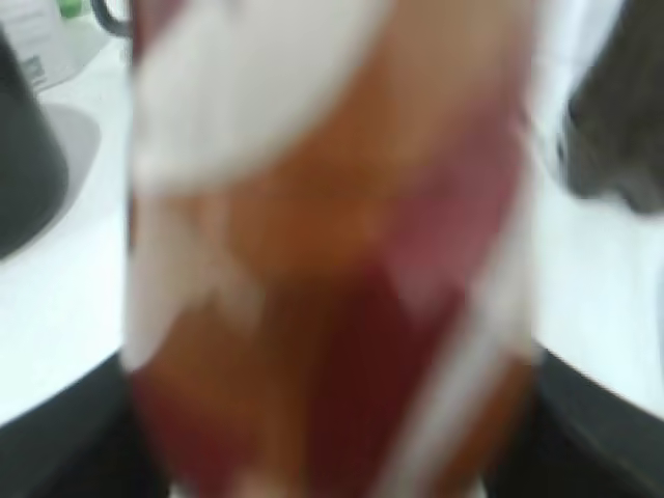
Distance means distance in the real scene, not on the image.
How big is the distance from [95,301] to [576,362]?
152 mm

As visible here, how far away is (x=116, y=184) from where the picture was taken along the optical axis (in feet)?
0.69

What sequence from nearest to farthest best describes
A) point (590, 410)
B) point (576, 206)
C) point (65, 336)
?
point (590, 410), point (65, 336), point (576, 206)

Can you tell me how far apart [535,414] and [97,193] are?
185 millimetres

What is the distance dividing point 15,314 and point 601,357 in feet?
0.60

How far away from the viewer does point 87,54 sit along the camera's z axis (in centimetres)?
29.1

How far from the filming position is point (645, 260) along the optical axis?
192 millimetres

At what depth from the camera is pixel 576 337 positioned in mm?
163

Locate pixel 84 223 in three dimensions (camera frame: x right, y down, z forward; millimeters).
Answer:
(-94, -2, 193)

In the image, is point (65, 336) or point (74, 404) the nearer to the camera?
point (74, 404)

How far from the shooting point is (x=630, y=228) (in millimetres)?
204

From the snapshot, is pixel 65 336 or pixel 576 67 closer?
pixel 65 336

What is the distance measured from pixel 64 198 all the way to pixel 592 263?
0.20m

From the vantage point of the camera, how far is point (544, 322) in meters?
0.17

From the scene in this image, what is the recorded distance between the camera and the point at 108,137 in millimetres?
237

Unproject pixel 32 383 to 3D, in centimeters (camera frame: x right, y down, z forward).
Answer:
(-8.4, 4.3, 14.3)

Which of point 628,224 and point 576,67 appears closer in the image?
point 628,224

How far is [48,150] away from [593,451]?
18.2cm

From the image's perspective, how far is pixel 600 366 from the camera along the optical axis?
0.16 meters

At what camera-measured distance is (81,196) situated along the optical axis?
8.06 inches

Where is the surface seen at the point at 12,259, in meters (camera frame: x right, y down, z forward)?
(-0.111, 0.010, 0.177)

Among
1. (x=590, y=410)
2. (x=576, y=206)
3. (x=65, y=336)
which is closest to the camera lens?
(x=590, y=410)

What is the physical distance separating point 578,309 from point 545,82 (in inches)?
6.21
